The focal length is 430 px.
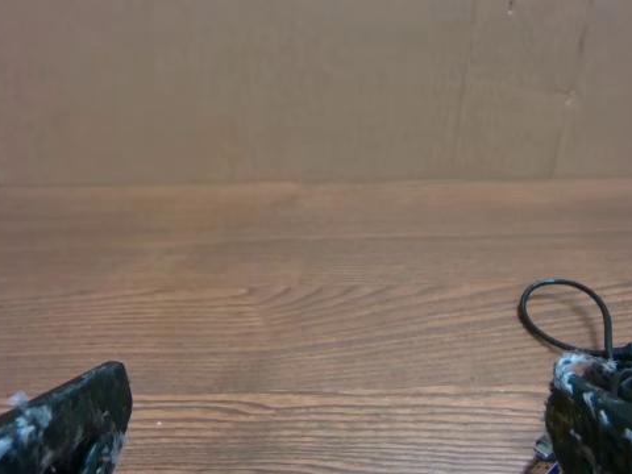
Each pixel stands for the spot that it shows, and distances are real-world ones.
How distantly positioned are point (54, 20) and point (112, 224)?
10.14 inches

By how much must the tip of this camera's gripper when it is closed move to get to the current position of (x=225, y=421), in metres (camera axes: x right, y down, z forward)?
(-0.064, 0.087, 0.187)

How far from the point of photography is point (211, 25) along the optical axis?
0.529 meters

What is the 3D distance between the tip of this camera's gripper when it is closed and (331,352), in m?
0.241

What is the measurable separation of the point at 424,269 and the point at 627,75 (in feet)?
1.322

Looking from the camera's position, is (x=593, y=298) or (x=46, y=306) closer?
(x=593, y=298)

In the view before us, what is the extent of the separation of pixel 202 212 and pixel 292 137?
0.524ft

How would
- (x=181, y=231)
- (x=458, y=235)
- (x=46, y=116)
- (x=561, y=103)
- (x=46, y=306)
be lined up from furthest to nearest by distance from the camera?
1. (x=46, y=116)
2. (x=561, y=103)
3. (x=181, y=231)
4. (x=458, y=235)
5. (x=46, y=306)

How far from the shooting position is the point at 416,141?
58.6cm

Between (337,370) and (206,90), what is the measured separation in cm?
41.6

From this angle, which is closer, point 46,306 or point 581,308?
point 581,308

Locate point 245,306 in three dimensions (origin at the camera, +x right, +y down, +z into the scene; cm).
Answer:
(-6.2, 6.1, 38.4)

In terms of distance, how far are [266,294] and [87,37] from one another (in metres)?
0.408

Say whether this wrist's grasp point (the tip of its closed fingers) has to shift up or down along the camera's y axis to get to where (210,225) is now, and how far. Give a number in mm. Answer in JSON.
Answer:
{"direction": "up", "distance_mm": 47}

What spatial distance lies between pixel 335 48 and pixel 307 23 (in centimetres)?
4.4

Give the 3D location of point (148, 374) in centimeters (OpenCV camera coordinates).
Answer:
(-12.3, 10.1, 32.2)

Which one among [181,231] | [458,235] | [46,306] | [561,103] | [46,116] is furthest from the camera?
[46,116]

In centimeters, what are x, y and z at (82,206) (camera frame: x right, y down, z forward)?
(-30.5, -4.1, 58.0)

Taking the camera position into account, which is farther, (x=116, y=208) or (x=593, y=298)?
(x=116, y=208)

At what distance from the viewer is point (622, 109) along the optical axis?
0.551 meters

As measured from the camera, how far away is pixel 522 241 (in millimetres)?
452

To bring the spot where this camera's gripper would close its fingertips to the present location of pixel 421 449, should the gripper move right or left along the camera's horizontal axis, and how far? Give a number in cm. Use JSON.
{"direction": "right", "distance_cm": 5.9}

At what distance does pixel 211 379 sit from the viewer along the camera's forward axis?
0.314m

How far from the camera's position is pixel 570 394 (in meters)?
0.083

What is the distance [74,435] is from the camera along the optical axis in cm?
7.9

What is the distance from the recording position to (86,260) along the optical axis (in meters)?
0.465

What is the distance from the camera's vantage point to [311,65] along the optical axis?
1.788 ft
